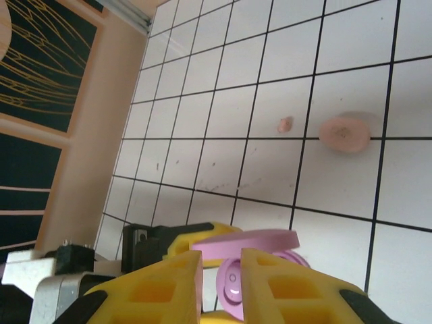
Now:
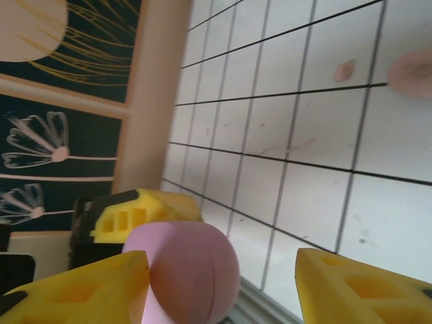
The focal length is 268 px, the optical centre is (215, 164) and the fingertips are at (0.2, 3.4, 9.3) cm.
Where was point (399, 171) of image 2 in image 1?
[330, 207]
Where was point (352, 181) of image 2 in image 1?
[293, 215]
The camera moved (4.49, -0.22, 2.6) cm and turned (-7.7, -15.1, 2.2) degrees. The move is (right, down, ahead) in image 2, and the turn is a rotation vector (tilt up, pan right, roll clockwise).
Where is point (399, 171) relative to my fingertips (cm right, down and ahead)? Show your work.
Same point in image 1: (330, 207)
Lens distortion: small, but the point shifts too little to triangulate reliably
Estimated depth ≈ 26.9 cm
Right of the camera ≈ 18.8 cm
Down from the camera ≈ 0.6 cm
Offset = (right, down, depth) - fingertips = (18.8, 0.6, 26.9) - (0.2, 3.4, 9.3) = (18.6, -2.8, 17.6) cm
Would closing now pinch that exact spot? no
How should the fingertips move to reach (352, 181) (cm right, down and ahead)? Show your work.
Same point in image 1: (293, 215)
Lens distortion: small
With the camera's turn undone = (293, 215) rotated by (7.7, 15.1, -2.2) degrees = (378, 177)
Disparity in x = 378 - 352 = 26 px
Pixels from centre = 378 - 215 = 163 px
Depth = (focal length * move right - pixels from centre * move ahead) / disparity = (268 * 4.49 - 163 * 2.6) / 26 = (1203.32 - 423.8) / 26 = 779.52 / 26 = 30.0 cm
Right of the camera = (x - centre x) * depth / focal length = (352 - 215) * 30.0 / 268 = 15.3 cm
Down from the camera = (y - centre y) * depth / focal length = (181 - 164) * 30.0 / 268 = 1.9 cm
Offset = (right, down, depth) - fingertips = (15.3, 1.9, 30.0) - (0.2, 3.4, 9.3) = (15.1, -1.5, 20.7) cm
Would closing now pinch that exact spot? no
